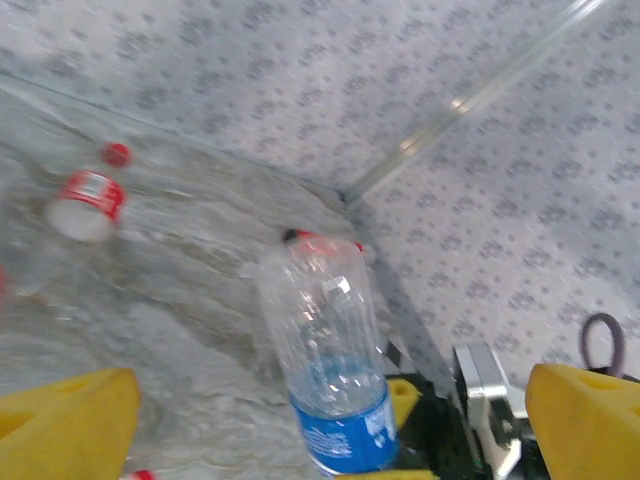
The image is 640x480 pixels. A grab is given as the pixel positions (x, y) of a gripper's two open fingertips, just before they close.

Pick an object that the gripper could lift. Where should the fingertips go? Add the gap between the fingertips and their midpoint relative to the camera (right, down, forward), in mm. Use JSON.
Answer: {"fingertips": [[89, 153], [131, 174]], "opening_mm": 53, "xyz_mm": [-273, -97, 497]}

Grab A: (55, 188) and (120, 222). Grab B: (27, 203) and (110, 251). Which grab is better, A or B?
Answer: A

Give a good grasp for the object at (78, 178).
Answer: [[48, 189], [123, 225]]

